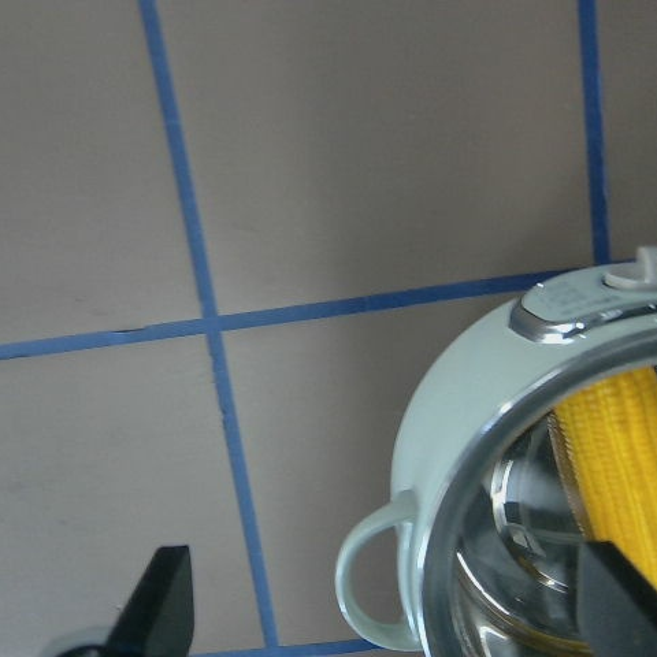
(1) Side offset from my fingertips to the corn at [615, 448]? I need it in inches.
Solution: It's 4.8 inches to the right.
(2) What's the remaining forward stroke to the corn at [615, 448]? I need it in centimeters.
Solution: 14.0 centimeters.
